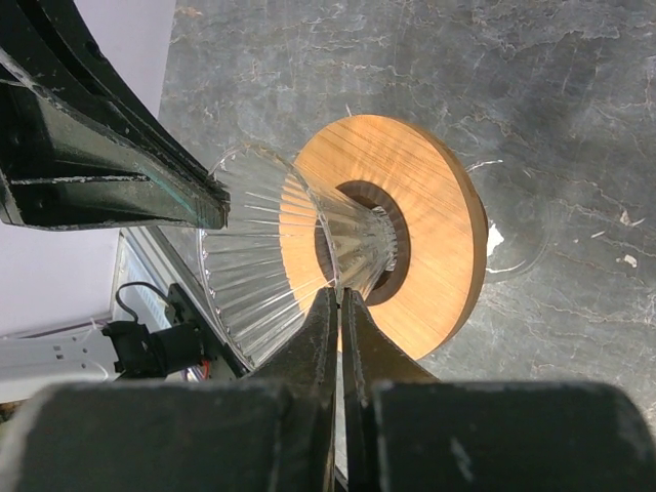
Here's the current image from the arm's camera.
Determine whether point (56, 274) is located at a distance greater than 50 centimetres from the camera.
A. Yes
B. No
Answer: A
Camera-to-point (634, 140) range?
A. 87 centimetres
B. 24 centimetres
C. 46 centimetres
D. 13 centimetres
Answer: B
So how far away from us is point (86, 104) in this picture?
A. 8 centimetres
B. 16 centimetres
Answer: B
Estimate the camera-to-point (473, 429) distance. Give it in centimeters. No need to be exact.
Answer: 3 centimetres
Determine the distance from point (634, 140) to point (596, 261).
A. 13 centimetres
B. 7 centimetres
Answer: B
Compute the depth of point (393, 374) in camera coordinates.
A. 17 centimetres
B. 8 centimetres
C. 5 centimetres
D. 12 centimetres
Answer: B
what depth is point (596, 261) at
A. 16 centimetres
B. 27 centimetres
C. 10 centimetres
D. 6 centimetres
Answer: B
